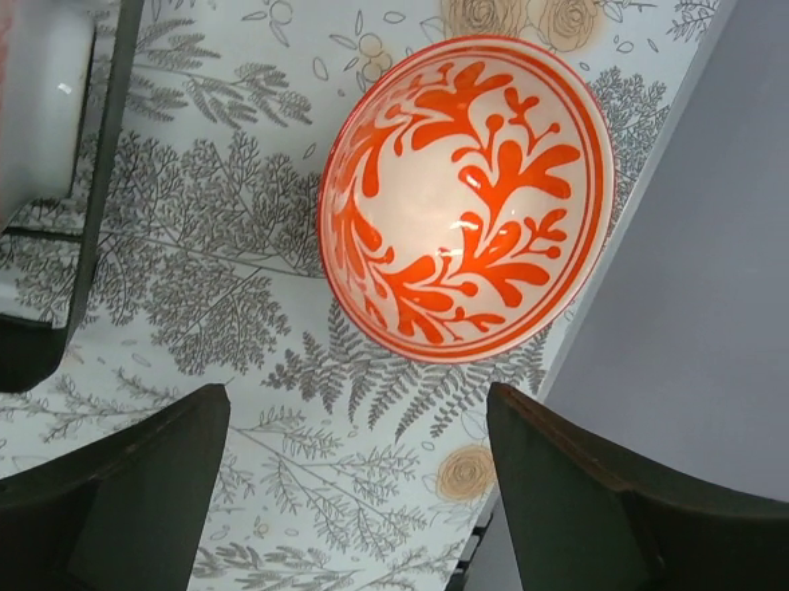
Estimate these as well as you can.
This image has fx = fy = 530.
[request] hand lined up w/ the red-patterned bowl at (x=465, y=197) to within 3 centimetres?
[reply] no
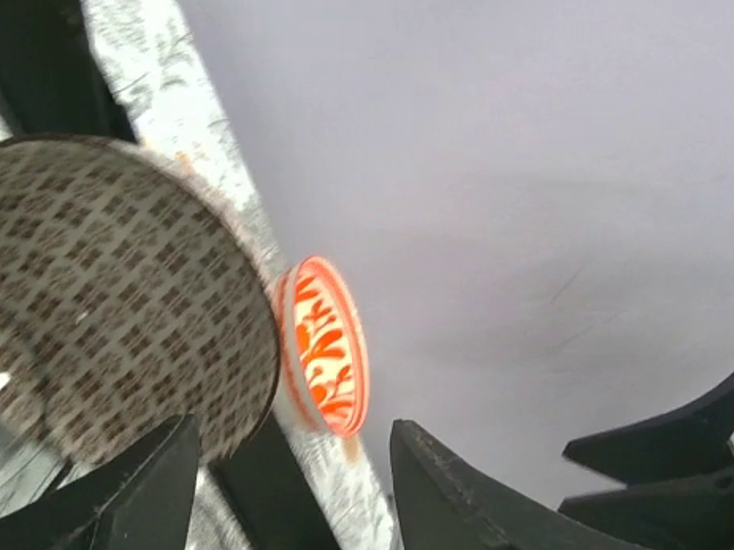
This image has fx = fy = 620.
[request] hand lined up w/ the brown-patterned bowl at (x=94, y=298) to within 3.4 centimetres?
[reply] no
